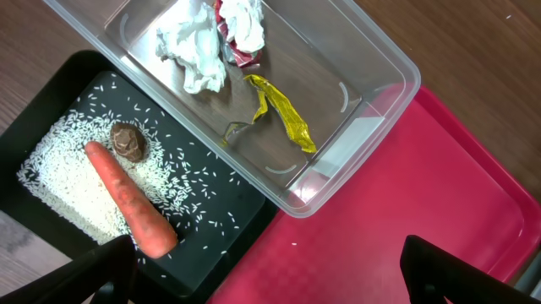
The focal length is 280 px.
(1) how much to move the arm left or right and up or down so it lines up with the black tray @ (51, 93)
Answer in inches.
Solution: left by 9.0 in, then up by 0.1 in
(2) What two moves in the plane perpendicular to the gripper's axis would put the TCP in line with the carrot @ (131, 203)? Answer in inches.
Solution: left by 6.0 in, then down by 4.2 in
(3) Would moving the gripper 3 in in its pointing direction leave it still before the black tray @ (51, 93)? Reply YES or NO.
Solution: YES
